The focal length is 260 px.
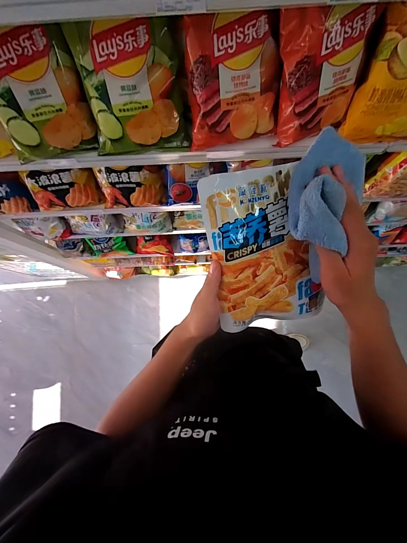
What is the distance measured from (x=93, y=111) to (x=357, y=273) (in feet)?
1.439

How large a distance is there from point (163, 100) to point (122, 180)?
23.6 cm

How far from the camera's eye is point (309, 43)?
0.338 meters

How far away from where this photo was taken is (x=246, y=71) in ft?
1.211

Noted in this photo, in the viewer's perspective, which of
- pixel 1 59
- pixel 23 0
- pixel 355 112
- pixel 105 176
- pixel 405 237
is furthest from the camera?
pixel 405 237

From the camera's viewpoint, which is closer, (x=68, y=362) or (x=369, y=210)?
(x=369, y=210)

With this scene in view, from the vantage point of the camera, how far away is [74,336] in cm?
152.0

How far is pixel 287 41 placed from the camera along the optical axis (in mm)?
345

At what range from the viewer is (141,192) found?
0.620 m

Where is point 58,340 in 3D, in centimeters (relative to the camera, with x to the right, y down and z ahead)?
(-85.2, 40.4, 151.7)

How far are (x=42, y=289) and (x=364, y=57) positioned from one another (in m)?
1.729

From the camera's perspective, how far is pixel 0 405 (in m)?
1.459

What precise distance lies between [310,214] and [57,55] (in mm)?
411

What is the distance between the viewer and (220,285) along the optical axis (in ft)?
1.113

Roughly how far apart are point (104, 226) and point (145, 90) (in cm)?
51.1

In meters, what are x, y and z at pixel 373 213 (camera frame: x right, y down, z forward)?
(0.545, -0.185, 0.832)

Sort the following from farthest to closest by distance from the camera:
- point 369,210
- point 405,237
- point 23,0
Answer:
point 405,237, point 369,210, point 23,0

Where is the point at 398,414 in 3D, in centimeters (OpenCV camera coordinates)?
(26.2, 19.2, 34.8)

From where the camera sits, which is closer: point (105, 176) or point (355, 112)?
point (355, 112)

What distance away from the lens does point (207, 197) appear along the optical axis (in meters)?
0.289

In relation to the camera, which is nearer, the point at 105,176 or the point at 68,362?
the point at 105,176

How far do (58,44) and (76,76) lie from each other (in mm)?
38

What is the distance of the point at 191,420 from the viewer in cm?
26.4
